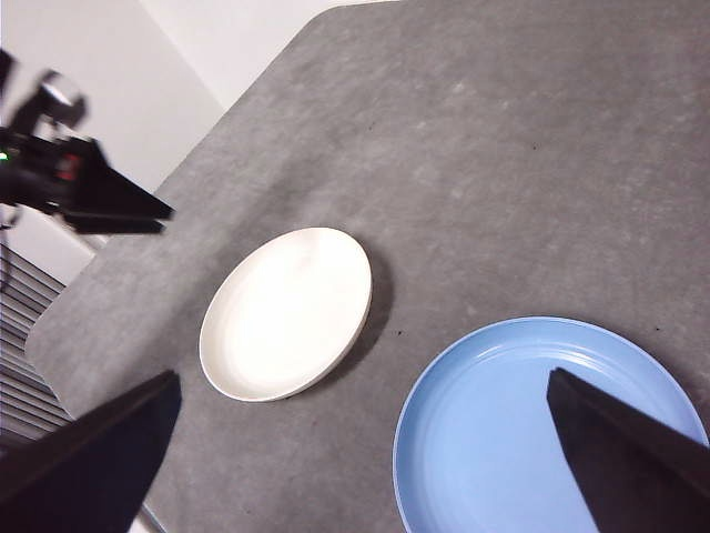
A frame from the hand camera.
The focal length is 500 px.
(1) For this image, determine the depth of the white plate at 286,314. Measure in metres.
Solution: Approx. 0.526 m
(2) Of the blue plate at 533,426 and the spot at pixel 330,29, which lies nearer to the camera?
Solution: The blue plate at 533,426
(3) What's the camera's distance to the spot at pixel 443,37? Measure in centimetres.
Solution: Approx. 71.0 cm
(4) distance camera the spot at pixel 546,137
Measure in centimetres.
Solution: Approx. 51.7 cm
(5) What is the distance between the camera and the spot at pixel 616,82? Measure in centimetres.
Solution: Approx. 52.0 cm
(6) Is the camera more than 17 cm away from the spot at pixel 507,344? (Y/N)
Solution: Y
